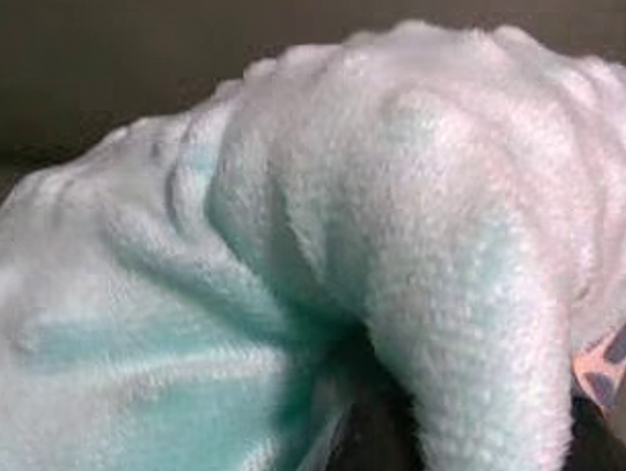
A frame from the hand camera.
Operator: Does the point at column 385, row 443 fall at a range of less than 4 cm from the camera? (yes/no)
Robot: No.
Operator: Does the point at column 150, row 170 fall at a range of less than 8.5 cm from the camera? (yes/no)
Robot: No.
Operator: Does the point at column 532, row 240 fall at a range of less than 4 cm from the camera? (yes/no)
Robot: No.
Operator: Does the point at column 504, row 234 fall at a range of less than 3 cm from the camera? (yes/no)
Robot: No.
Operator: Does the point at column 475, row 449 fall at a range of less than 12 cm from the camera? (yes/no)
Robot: Yes.
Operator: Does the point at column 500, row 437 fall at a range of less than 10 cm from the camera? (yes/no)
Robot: Yes.
